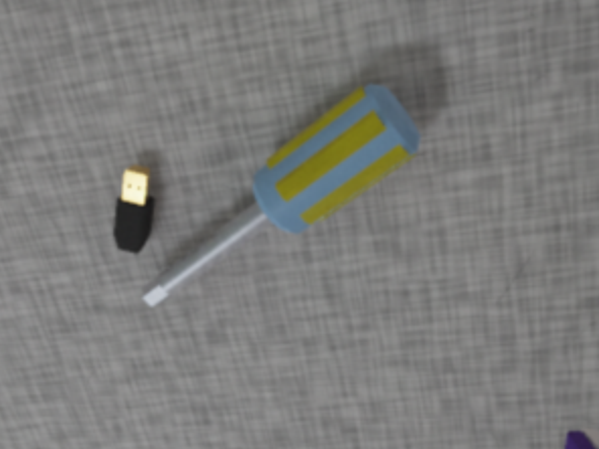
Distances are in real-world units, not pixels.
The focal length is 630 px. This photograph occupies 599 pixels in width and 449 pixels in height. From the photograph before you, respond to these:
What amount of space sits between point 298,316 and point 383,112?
0.10 metres

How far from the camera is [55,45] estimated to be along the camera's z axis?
22.0 centimetres

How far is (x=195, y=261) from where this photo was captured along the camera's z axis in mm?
229

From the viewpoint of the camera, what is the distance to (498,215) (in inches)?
9.00

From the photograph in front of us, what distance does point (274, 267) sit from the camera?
248 millimetres

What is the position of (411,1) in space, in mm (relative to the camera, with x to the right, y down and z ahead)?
(36, -72, 202)

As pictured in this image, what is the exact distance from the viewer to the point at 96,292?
0.26 m

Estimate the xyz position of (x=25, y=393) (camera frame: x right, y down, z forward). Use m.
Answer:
(-0.128, 0.079, 0.291)

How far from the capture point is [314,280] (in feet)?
0.81

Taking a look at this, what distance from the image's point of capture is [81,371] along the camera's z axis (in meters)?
0.28

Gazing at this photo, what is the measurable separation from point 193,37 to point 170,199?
0.06 meters

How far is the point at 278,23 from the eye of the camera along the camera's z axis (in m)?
0.21

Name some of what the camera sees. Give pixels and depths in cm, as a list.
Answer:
- screwdriver (308, 181): 20.1 cm
- plug (134, 211): 23.1 cm
